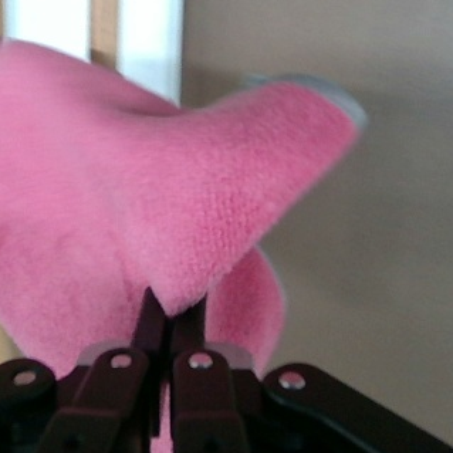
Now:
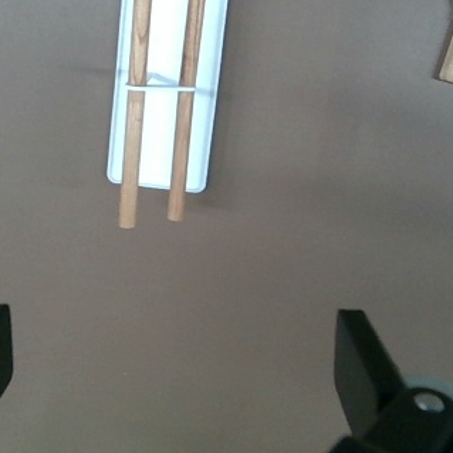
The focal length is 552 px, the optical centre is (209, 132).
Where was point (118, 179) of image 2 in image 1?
hidden
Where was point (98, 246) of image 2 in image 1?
hidden
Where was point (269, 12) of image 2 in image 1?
[252, 17]
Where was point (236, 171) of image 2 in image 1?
hidden
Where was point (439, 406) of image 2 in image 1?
on the gripper
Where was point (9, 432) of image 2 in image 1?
out of view
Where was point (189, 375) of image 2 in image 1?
out of view
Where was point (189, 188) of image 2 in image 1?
hidden
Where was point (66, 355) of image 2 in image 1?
out of view
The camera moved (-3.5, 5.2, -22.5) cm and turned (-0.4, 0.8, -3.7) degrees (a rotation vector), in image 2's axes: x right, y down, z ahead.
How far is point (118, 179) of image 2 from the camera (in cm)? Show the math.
In image 1: hidden, so can't triangulate
Depth by eye: about 58.7 cm
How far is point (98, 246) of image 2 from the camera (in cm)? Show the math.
In image 1: hidden, so can't triangulate
Depth by eye: about 61.4 cm
